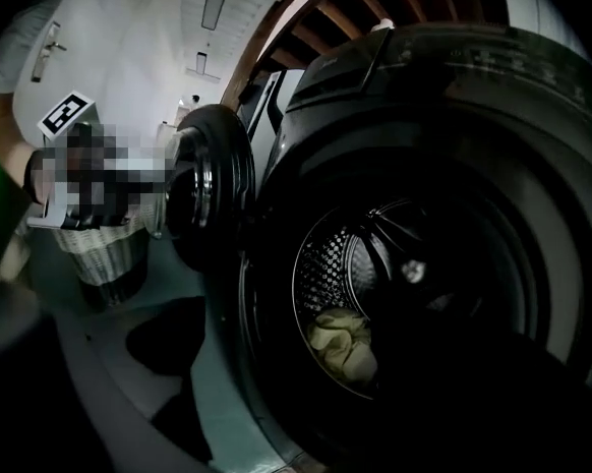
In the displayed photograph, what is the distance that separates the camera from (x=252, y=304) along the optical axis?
32.2cm

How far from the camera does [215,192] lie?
283mm

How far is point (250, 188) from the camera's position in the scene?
28.4 cm

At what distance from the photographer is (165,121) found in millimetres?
2434

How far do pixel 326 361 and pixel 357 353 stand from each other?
0.208 feet

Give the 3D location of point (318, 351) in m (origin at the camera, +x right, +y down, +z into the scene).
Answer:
(0.048, 0.233, 0.271)

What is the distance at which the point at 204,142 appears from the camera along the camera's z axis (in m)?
0.28

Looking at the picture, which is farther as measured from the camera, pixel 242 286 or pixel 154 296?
pixel 154 296

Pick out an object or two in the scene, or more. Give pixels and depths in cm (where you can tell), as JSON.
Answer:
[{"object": "drum", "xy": [322, 263]}, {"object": "clothes", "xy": [345, 345], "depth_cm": 25.8}, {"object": "round door", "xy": [210, 187], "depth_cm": 28.1}]

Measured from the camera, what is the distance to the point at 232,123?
265mm

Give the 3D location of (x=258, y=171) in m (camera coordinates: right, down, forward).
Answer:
(-0.141, -0.249, 0.545)

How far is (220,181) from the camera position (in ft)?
0.91

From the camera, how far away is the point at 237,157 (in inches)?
10.59

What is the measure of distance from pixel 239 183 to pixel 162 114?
4250 mm

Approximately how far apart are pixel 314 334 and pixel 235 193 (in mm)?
324

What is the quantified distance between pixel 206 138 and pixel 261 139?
11.98 inches
